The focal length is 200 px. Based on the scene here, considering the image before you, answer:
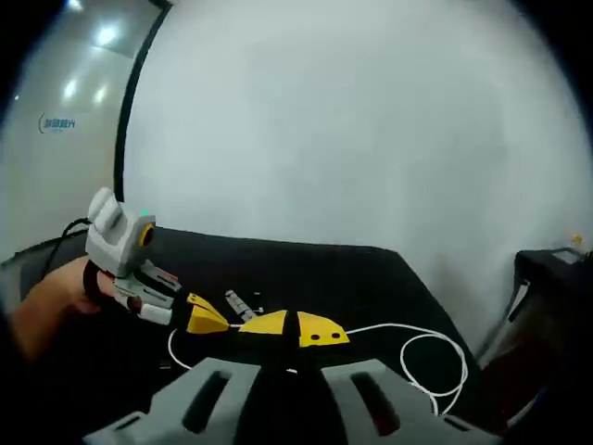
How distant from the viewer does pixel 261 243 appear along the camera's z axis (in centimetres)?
58.5

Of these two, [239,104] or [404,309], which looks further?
[239,104]

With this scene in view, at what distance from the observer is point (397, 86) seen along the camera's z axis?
43.5 centimetres

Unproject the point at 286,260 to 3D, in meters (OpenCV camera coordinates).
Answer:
(-0.024, 0.087, 0.461)

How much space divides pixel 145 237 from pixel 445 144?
0.73 m

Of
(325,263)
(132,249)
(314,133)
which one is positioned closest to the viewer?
(132,249)

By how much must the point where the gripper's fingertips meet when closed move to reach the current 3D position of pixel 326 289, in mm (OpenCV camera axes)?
(42, 60, 203)

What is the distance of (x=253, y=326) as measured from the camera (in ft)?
0.28

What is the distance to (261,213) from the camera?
0.61 m

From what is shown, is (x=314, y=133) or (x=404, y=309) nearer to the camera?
(x=404, y=309)

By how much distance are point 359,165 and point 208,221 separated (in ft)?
1.78

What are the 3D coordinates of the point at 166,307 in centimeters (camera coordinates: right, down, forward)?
(-12.7, 8.1, 14.7)

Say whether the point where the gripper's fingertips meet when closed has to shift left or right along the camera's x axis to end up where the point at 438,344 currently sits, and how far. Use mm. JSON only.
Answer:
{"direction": "right", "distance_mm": 170}

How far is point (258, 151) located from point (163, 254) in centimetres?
41.7

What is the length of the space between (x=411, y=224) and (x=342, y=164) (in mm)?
279

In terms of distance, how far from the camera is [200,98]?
0.57 m

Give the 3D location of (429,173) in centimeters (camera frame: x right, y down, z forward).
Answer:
(39.9, -15.2, 47.5)

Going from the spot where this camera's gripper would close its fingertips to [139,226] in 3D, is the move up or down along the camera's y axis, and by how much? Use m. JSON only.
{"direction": "up", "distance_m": 0.053}

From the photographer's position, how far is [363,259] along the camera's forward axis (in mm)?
474

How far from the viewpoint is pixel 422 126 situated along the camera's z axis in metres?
0.45

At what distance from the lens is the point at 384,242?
1.808ft

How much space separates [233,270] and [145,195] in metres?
0.70

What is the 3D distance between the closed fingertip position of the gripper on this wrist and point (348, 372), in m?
0.08

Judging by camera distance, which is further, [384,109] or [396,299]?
[384,109]

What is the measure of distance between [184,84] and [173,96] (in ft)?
0.24

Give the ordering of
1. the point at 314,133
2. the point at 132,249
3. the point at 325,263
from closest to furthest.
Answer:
1. the point at 132,249
2. the point at 325,263
3. the point at 314,133

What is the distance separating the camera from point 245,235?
640 mm
